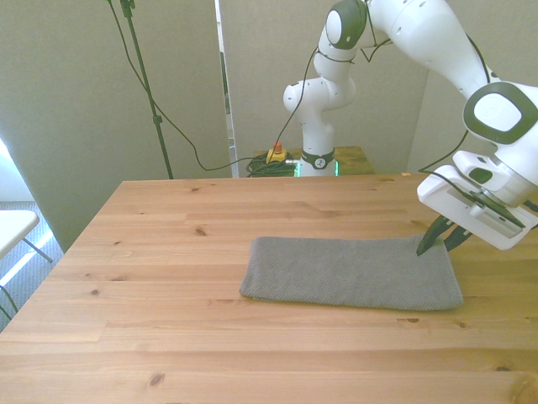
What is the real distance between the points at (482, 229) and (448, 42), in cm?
35.3
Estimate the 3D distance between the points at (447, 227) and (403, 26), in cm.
39.3
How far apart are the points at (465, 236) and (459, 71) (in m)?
0.330
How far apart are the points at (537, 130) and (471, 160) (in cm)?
9.3
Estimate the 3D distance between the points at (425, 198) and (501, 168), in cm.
11.7
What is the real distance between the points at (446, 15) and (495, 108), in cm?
21.2
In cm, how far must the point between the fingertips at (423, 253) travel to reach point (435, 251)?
2.2
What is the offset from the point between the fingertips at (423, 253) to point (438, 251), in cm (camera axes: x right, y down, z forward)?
2.1, -0.8, -1.8
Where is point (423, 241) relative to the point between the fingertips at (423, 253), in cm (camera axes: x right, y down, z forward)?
-0.9, -2.7, -1.9
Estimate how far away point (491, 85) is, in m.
0.525
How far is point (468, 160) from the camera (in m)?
0.523
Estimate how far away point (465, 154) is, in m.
0.544
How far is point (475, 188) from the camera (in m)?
0.536
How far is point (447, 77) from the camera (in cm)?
67.0
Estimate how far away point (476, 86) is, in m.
0.641
